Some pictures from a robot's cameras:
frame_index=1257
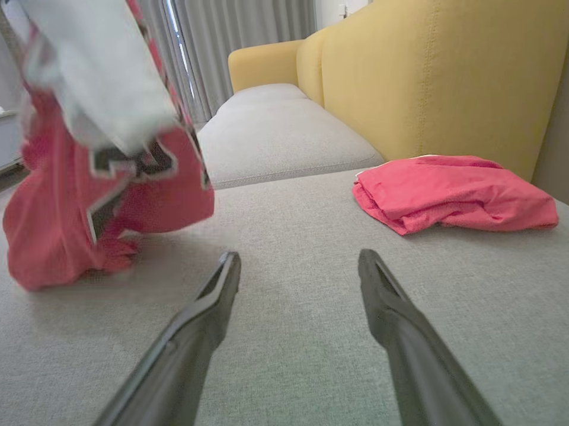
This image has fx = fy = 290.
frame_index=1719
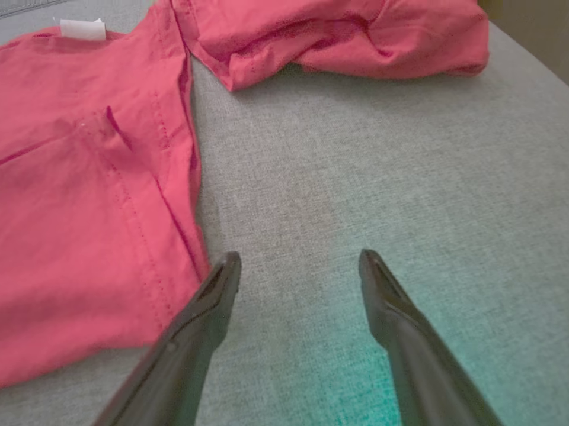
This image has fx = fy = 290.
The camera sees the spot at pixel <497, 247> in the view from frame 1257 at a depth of 0.25 metres.
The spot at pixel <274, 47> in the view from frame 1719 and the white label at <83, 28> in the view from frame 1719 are 0.14 metres apart.
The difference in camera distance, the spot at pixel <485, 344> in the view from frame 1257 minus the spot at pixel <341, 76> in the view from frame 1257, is -0.94 metres.
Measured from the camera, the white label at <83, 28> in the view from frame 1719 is 0.20 metres away.
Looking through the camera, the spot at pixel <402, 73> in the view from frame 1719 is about 0.16 metres away.
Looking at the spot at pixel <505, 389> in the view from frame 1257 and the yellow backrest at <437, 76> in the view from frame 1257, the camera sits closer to the spot at pixel <505, 389> in the view from frame 1257.
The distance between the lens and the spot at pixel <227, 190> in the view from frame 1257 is 0.47 metres.
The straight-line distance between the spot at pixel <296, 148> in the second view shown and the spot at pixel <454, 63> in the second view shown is 0.10 metres.
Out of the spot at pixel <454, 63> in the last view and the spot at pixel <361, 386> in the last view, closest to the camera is the spot at pixel <361, 386> in the last view.
